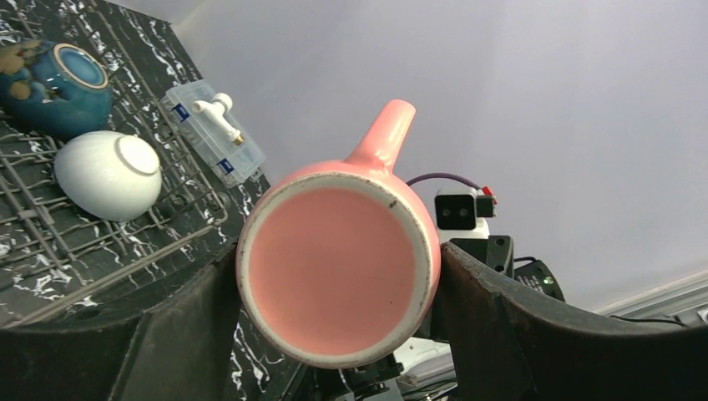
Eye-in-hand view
Input: What's the distance to the pink mug from the camera position? Give it in inches. Leave out the unit.
Output: 4.3
Input: Width of the pink mug please. Give it in inches. Leave out the unit.
Output: 2.5
